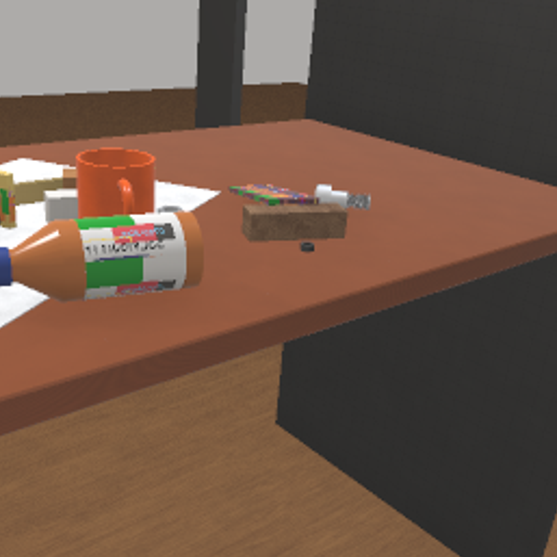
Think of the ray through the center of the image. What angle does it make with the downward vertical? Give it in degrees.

68°

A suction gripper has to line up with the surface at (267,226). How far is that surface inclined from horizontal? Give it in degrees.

90°

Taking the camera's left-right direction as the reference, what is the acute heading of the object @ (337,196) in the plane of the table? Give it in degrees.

6°

